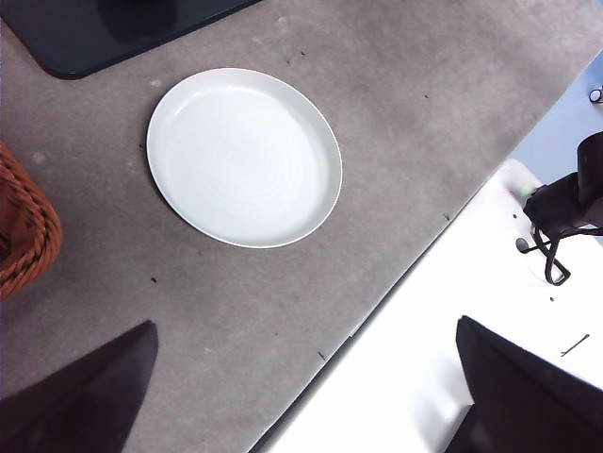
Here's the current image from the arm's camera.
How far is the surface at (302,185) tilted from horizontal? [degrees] 0
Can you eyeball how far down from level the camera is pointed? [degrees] 62
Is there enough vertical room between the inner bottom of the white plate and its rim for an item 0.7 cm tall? yes
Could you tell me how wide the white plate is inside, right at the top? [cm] 17.6
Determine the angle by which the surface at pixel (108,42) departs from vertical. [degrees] 89
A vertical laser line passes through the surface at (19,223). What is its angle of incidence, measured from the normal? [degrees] 67
